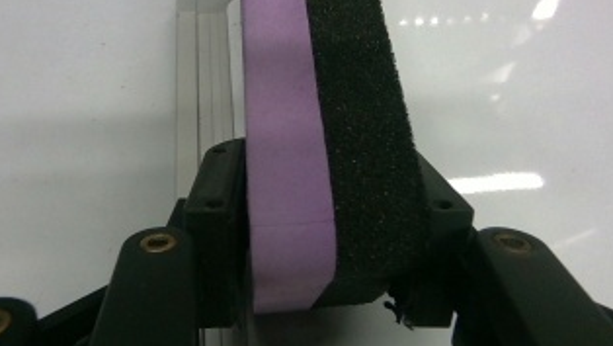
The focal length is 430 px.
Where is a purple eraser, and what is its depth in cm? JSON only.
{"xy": [287, 180], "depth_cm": 5.9}
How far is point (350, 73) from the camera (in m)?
0.068
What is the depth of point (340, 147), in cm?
6.2
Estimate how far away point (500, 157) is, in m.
0.126
